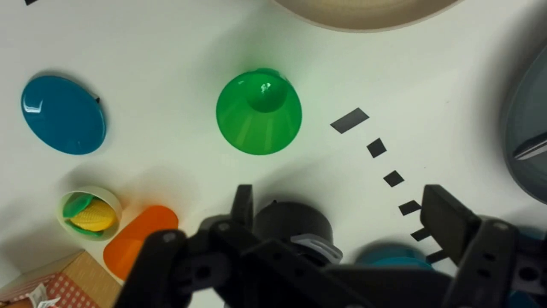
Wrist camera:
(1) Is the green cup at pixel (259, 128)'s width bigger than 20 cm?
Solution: No.
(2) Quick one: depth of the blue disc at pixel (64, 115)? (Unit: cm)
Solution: Around 36.4 cm.
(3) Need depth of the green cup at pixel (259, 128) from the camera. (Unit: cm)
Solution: Around 31.4 cm.
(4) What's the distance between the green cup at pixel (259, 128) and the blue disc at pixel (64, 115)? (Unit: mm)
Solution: Around 235 mm.
